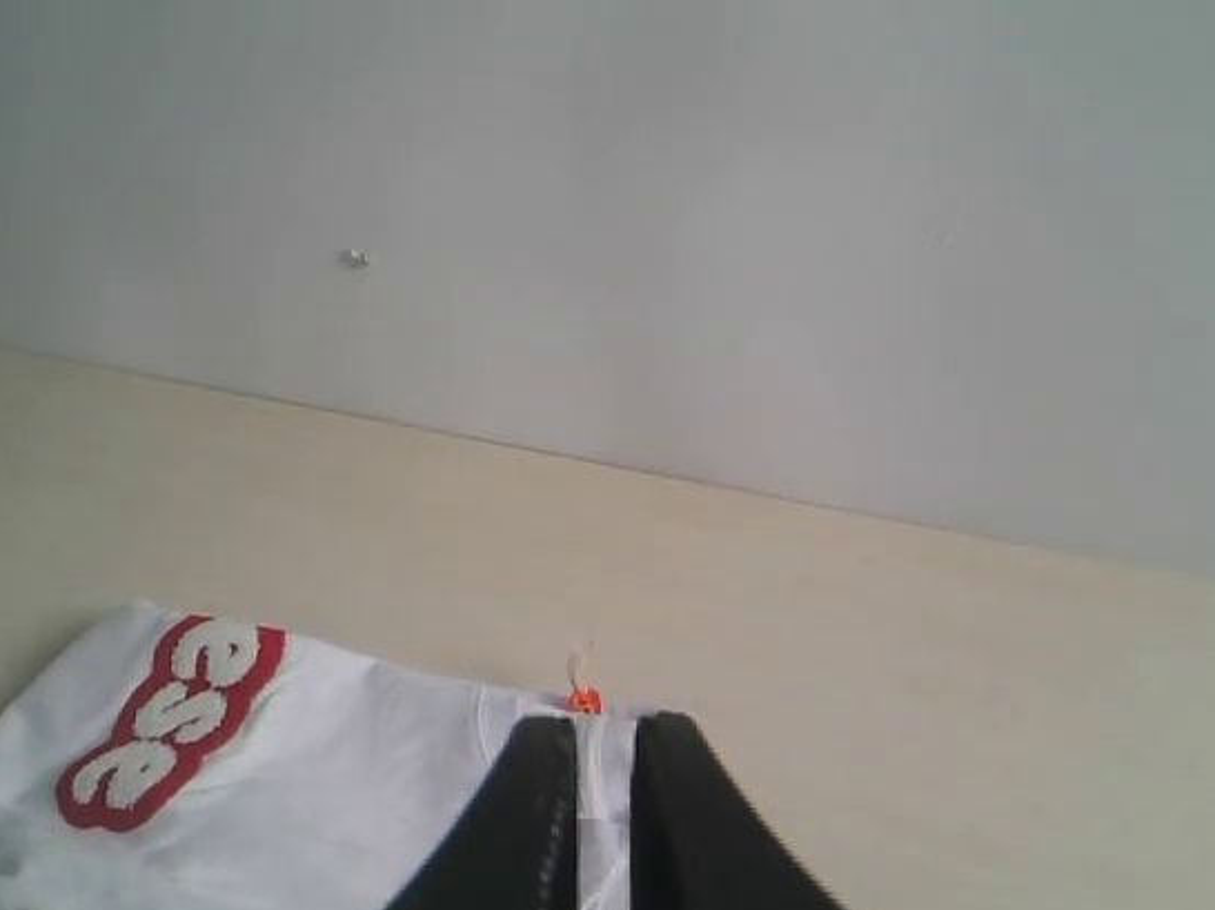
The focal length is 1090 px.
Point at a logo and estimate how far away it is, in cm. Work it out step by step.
Position in the image: (212, 666)
Edge pixels: (95, 826), (244, 623)
Span in the image = √((244 − 95)² + (826 − 623)²) = 252 px
True span ≈ 11.9 cm
Distance from the camera = focal length × true span ÷ span in the image = 1090 × 11.9 ÷ 252 = 51.5 cm
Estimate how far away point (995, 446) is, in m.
0.62
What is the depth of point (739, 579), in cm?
63.3
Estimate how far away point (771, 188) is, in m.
0.56
